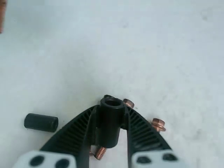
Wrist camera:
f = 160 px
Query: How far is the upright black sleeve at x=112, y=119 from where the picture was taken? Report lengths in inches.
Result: Roughly 4.7 inches.
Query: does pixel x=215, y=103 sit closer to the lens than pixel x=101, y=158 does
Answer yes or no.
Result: No.
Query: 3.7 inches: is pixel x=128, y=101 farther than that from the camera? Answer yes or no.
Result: Yes.
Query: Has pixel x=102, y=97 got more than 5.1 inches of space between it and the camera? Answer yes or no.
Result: Yes.
